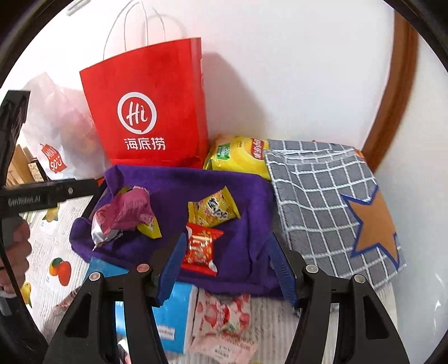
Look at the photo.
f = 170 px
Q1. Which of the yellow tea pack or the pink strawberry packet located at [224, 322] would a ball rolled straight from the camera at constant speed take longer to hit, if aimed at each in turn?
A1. the yellow tea pack

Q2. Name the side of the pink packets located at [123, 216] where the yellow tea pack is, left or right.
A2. right

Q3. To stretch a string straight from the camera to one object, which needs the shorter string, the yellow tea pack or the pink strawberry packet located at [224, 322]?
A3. the pink strawberry packet

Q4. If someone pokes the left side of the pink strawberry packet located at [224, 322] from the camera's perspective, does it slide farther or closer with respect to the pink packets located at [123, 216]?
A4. farther

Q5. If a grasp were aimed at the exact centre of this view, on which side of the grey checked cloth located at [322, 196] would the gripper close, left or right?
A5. left

